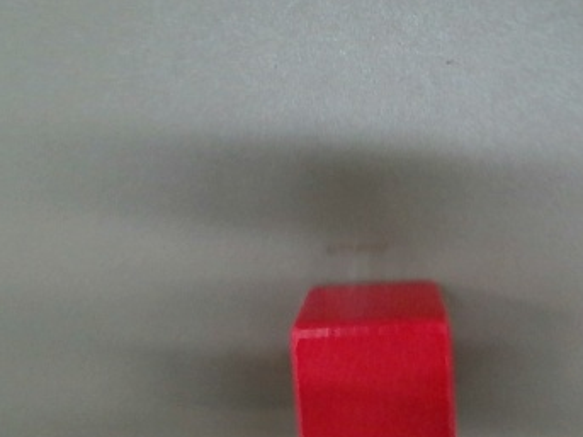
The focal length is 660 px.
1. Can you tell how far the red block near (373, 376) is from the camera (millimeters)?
The depth is 210mm.
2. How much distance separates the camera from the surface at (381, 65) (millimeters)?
Depth: 241mm.
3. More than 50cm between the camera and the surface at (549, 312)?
Nope.
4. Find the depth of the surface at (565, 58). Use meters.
Roughly 0.232m.
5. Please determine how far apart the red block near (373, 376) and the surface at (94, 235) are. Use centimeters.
Best guess: 12.3cm.
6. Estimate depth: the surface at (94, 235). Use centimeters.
The depth is 26.6cm.
